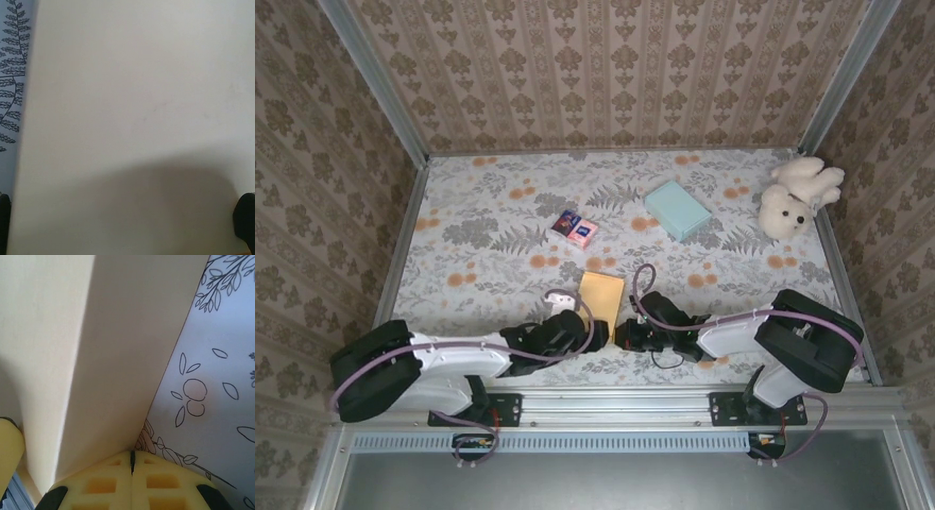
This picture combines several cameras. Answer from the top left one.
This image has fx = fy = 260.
To get the tool pointing straight at the cream rectangular paper box near (148, 87), which way do I go and by how much? I need it in cm. Number only. Count left and up as positive.
-0.8, 3.7
Quick check: fingertips to the cream rectangular paper box near (148, 87), along the approach axis, how far? I need it in cm. Number only.
2.5
